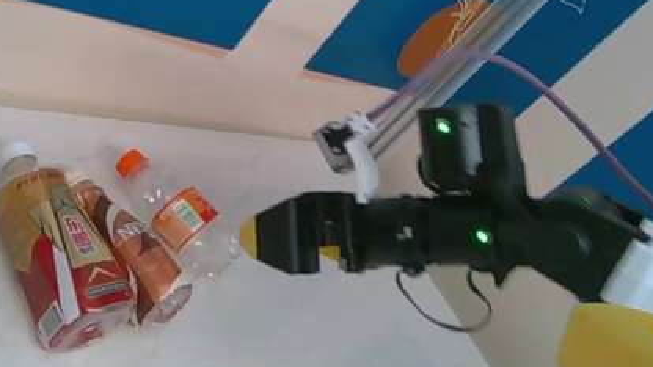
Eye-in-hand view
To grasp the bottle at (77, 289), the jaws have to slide left.
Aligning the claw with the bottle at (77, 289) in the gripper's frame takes 0.124 m to the left and 0.246 m down.
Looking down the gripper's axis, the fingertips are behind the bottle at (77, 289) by 0.281 m.
